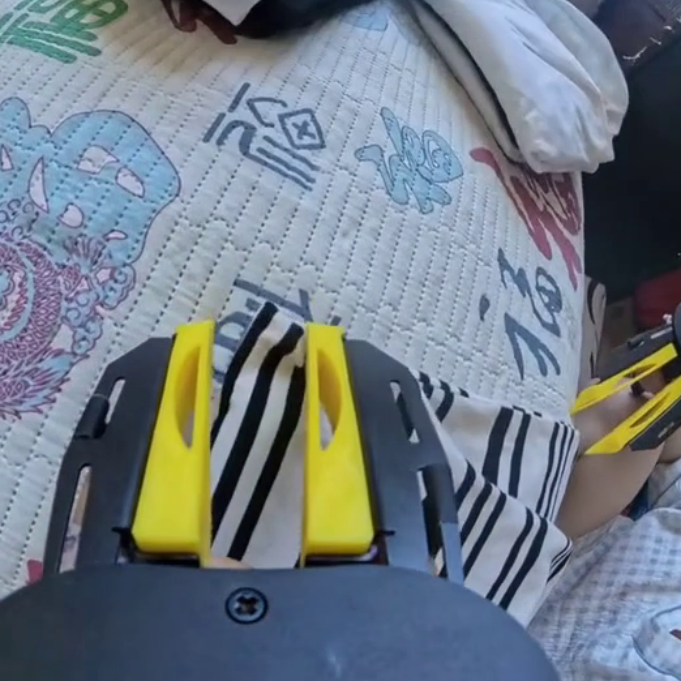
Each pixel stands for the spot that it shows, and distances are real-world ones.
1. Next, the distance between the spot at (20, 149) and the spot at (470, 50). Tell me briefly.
Approximately 398 millimetres.
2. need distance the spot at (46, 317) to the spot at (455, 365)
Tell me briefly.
Estimated: 247 millimetres.
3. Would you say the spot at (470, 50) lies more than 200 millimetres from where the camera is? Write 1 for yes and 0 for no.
1
